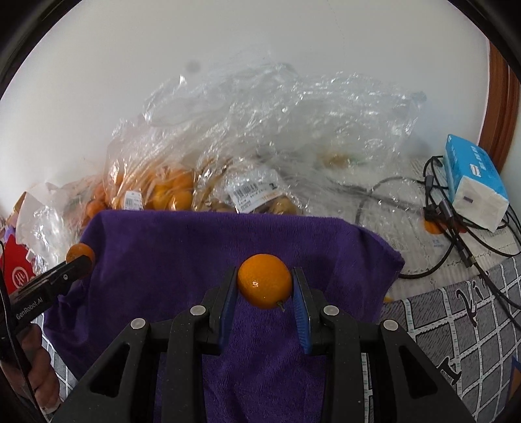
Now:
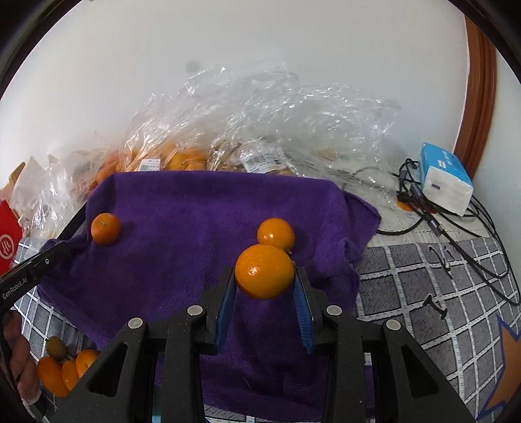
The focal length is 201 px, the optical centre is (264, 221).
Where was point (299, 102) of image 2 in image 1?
[294, 103]
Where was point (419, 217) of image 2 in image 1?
[448, 243]
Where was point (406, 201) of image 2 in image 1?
[433, 219]
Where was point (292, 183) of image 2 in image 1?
[293, 225]
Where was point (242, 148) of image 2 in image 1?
[227, 176]
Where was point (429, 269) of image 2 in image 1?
[452, 325]
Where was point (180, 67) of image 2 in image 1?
[150, 77]
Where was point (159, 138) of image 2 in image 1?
[138, 165]
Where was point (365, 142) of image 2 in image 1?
[384, 146]
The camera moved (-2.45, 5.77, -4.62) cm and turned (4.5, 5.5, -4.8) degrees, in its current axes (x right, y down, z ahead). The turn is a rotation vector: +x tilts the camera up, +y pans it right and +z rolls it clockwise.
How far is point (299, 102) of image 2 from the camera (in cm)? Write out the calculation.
Same point in image 1: (294, 103)
Lens distortion: too large to triangulate
Depth ≈ 23.4 cm
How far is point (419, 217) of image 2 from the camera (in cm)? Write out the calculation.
Same point in image 1: (448, 243)
Lens distortion: too large to triangulate
Depth ≈ 20.7 cm
